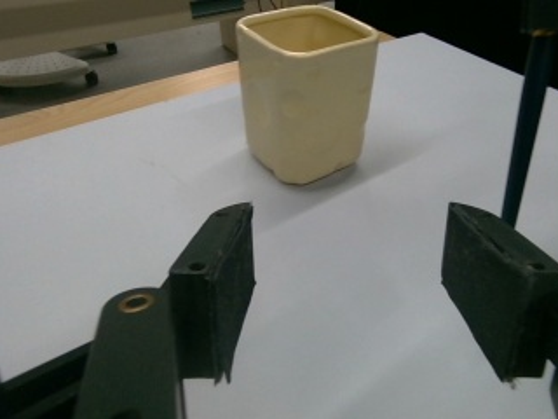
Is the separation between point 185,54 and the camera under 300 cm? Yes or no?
Yes

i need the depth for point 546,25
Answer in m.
It's 0.114 m away.

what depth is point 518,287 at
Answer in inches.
It's 2.7 in away.

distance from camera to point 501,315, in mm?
Point 501,315 sits about 74 mm away.

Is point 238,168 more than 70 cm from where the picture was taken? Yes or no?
No

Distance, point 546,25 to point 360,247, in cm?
Roughly 17.1 cm in a straight line.

